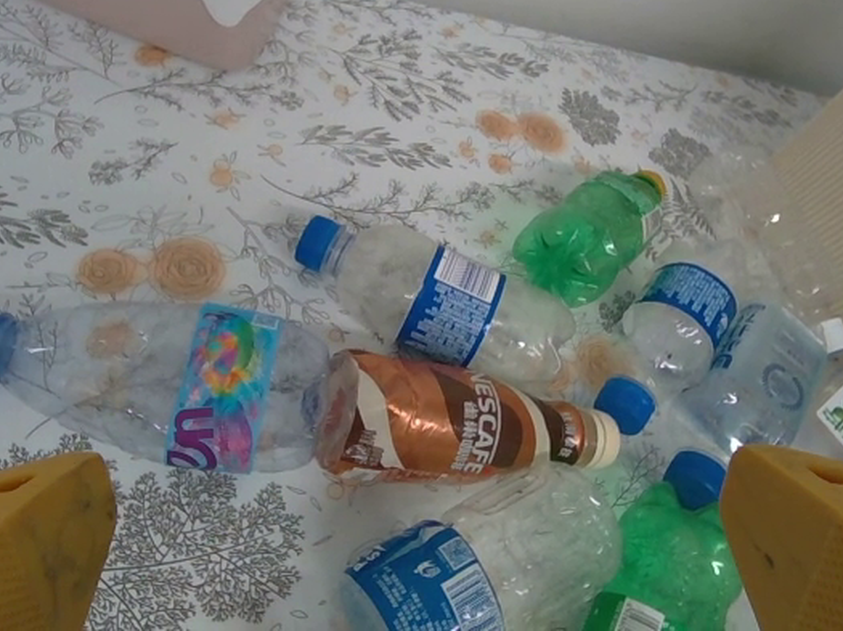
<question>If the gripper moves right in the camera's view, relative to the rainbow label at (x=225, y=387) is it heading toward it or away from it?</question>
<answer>Away from it</answer>
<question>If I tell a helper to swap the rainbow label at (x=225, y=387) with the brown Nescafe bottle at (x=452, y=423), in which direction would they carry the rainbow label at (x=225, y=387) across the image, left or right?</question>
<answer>Right</answer>
